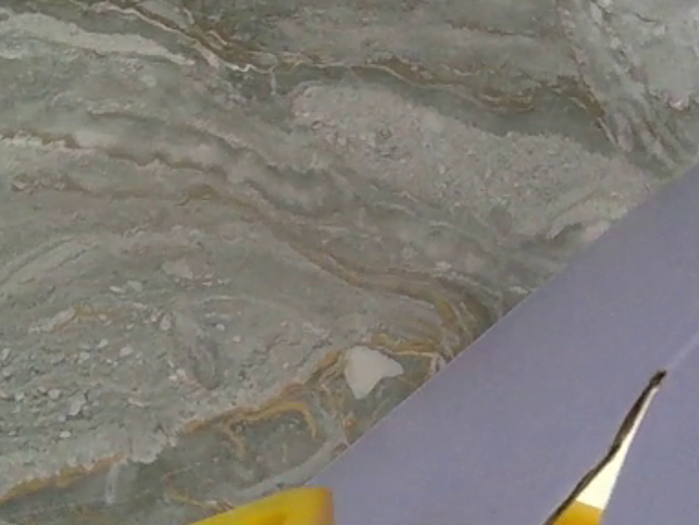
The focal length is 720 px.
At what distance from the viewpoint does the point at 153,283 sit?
254mm

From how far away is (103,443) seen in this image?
0.224 meters

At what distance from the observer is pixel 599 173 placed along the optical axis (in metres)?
0.344

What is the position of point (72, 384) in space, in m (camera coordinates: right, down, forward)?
(-0.086, 0.038, 0.230)

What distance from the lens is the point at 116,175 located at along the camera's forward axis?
0.887 feet

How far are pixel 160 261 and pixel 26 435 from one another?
71mm

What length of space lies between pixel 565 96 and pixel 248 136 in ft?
0.562

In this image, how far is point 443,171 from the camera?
0.316 metres

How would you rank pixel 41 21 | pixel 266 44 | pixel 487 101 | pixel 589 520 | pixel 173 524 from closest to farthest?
pixel 589 520, pixel 173 524, pixel 41 21, pixel 266 44, pixel 487 101

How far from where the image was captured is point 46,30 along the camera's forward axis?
0.293 meters

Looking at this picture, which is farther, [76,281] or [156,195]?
[156,195]

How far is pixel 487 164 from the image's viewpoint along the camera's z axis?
32.5 cm

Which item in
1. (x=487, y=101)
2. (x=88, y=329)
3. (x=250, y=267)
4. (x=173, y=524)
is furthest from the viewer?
(x=487, y=101)

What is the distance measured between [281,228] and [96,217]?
6.6cm

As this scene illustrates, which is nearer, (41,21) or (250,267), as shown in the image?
(250,267)

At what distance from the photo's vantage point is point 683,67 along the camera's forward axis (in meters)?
0.408

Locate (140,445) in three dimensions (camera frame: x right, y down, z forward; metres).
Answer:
(-0.064, 0.056, 0.227)

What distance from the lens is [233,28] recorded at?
1.055 feet

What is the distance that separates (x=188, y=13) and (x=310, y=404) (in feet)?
0.595

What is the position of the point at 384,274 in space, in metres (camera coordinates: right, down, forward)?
(0.014, 0.005, 0.282)

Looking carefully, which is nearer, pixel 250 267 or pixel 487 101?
pixel 250 267

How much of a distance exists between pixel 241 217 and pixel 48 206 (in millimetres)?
66

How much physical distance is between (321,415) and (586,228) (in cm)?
15.6
